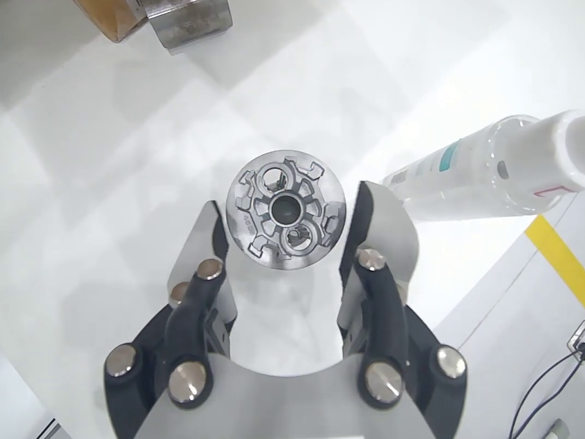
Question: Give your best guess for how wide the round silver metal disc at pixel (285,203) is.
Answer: 5.3 centimeters

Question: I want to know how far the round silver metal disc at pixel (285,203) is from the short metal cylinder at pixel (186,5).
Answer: 14.7 centimeters

